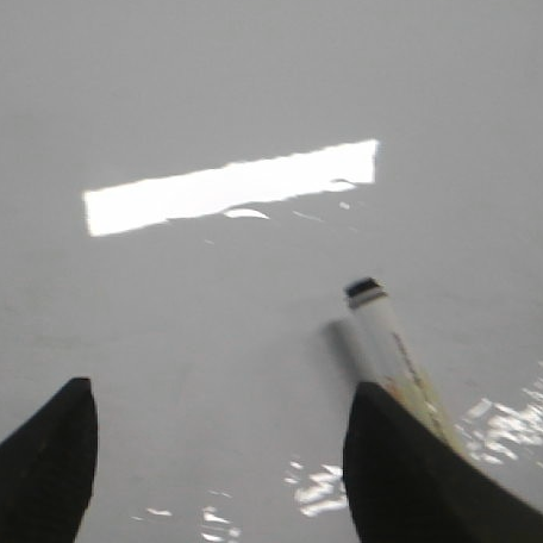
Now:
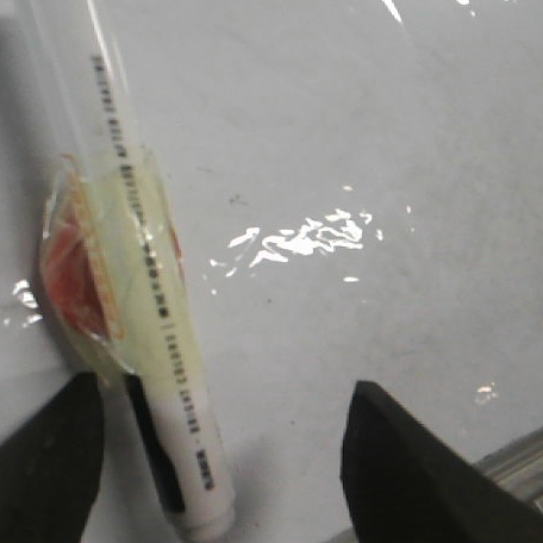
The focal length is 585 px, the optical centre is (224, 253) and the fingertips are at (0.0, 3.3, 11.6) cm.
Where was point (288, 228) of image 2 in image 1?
[507, 395]
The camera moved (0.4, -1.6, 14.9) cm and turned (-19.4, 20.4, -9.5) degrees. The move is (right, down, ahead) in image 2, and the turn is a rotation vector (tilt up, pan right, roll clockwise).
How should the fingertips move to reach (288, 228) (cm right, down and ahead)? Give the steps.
Match in image 1: (507, 395)
Lens distortion: small, but the point shifts too little to triangulate reliably
Depth ≈ 16.7 cm
Right of the camera = (x - centre x) · depth / focal length = (288 - 224) · 16.7 / 585 = 1.8 cm
Down from the camera = (y - centre y) · depth / focal length = (228 - 253) · 16.7 / 585 = -0.7 cm
From the fingertips = (right, down, depth) - fingertips = (1.8, -0.7, 16.7) - (0.0, 3.3, 11.6) = (1.8, -4.0, 5.1) cm
Between the fingers? no
